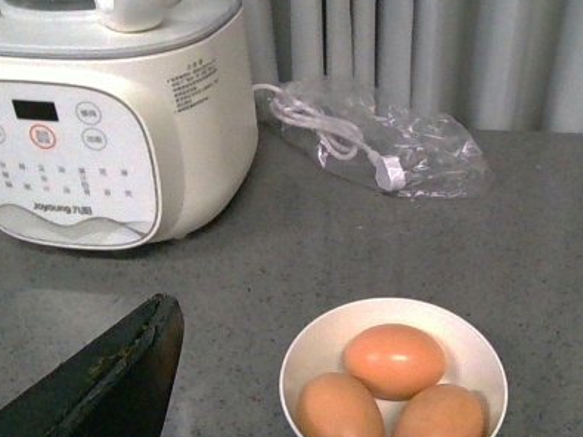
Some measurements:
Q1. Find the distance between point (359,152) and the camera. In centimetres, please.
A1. 58.5 cm.

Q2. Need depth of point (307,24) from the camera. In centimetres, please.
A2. 61.6 cm.

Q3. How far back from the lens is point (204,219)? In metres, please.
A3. 0.482 m.

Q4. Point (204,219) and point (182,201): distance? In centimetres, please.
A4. 3.5 cm.

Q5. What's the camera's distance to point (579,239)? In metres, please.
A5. 0.471 m.

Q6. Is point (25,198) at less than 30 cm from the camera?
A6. No.

